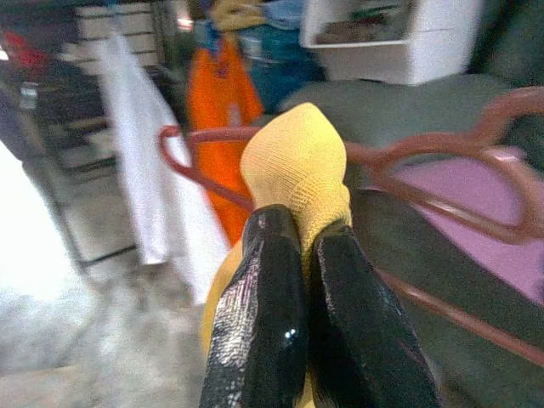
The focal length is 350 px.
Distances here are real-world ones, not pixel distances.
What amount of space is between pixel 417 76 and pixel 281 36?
39.7 centimetres

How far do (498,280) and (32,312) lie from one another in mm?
1202

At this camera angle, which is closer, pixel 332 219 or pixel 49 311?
pixel 332 219

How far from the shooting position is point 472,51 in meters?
1.03

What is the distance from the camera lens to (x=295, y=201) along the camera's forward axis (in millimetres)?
89

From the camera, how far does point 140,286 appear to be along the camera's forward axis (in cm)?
108.9

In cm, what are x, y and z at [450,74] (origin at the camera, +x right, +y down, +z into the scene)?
(49.6, -36.6, 97.7)

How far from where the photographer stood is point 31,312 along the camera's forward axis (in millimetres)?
1027

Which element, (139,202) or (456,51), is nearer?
(139,202)

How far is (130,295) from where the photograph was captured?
106.4 cm

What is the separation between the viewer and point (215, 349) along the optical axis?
0.06 metres

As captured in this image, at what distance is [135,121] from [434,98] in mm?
699

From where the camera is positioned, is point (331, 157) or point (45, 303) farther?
point (45, 303)

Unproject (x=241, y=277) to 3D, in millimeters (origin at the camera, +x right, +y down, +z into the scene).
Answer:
(-7, 14, 67)

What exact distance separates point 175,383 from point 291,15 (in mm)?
1055

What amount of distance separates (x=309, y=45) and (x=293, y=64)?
80 mm

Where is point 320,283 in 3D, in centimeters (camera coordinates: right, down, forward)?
(0.9, 1.6, 6.7)

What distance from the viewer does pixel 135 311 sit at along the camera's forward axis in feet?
3.32

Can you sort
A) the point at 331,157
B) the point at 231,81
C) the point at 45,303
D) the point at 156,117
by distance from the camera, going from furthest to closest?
the point at 45,303 → the point at 231,81 → the point at 156,117 → the point at 331,157

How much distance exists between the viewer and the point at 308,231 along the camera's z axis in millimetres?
82

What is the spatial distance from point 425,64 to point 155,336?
39.91 inches

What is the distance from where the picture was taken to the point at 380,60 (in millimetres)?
887

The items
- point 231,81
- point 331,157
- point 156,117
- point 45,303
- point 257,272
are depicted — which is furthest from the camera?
point 45,303
